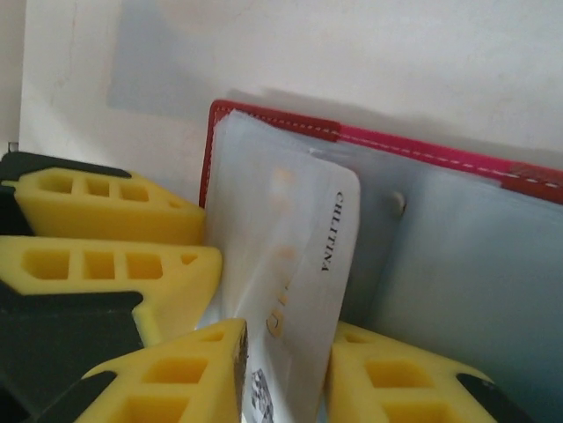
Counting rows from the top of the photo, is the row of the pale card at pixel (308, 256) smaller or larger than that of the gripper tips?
smaller
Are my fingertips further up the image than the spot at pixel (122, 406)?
yes
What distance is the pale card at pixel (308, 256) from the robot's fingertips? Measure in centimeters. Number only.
2.6
